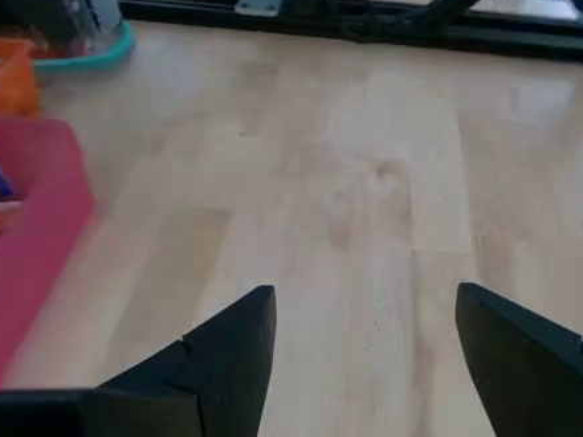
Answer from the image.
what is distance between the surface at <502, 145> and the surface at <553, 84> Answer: ~13.8 centimetres
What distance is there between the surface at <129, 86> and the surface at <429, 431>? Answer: ~41.0 centimetres
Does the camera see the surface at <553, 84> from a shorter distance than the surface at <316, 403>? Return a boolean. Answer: false
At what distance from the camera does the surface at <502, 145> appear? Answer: ~38.5 centimetres
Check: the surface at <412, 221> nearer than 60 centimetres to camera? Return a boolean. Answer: true
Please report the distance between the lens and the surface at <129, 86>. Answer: ~44.8 centimetres
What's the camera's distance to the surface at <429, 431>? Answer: ~22.9 centimetres
